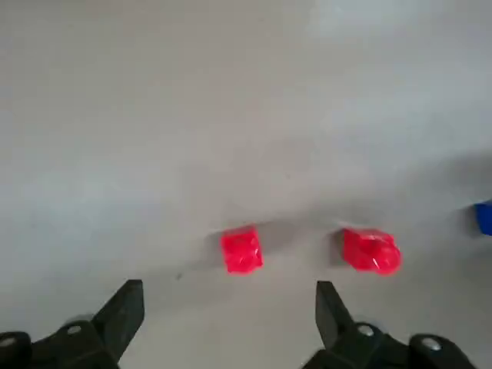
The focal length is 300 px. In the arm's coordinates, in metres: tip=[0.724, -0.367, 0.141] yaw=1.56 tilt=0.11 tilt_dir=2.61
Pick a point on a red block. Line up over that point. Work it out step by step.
Red block: pixel (241, 247)
Going straight down, the gripper lands at: (233, 240)
Offset right in the picture ≈ 0.008 m
Offset up in the picture ≈ -0.005 m
Picture right, in the arm's axes = (cos(yaw), sin(yaw)) = (cos(1.56), sin(1.56)) = (0.011, 1.000)
Picture up, in the arm's axes = (-sin(yaw), cos(yaw)) = (-1.000, 0.011)
Move = offset right * picture right + offset up * picture up = 0.008 * (0.011, 1.000) + (-0.005) * (-1.000, 0.011) = (0.005, 0.008) m
Goal = tip + move = (0.724, -0.367) + (0.005, 0.008) = (0.729, -0.359) m
Length of the move = sqrt(0.005^2 + 0.008^2) = 0.009 m
Already lined up (within 0.02 m)? 0.009 < 0.02, so yes
